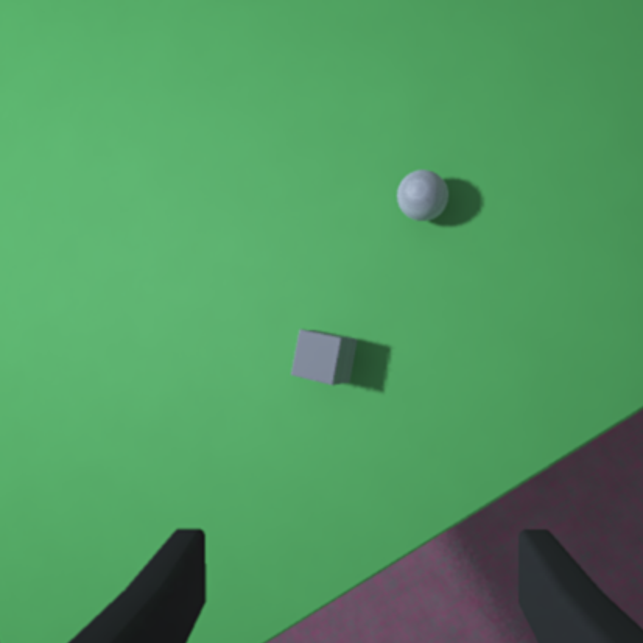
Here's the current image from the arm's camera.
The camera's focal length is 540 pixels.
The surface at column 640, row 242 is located 13.3 inches from the end effector's fingertips.
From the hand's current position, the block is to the left.
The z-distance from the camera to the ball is 16.0 inches.
